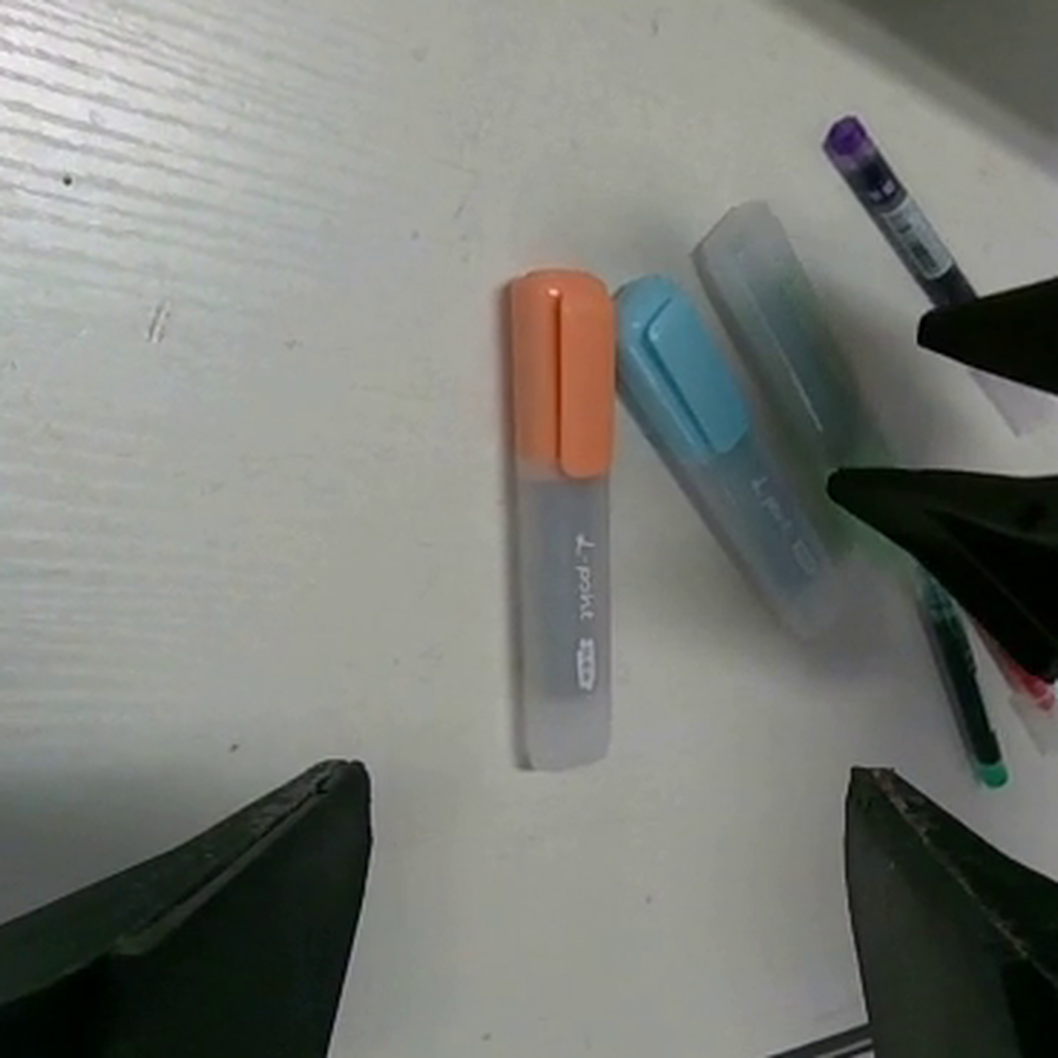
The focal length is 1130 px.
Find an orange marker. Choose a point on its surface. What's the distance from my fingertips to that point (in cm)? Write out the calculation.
Where the fingertips would meet: at (601, 791), depth: about 14.9 cm
Orange marker: at (559, 306), depth: about 24.6 cm
Ahead = object depth - fingertip depth = 24.6 - 14.9 = 9.7 cm
Right of the fingertips: about -1.3 cm
Down from the fingertips: about -9.5 cm
Distance = sqrt(ahead^2 + right^2 + down^2) = sqrt(9.7^2 + (-1.3)^2 + (-9.5)^2) = 13.6 cm
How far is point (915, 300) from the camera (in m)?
0.347
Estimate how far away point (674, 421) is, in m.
0.278
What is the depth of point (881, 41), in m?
0.314
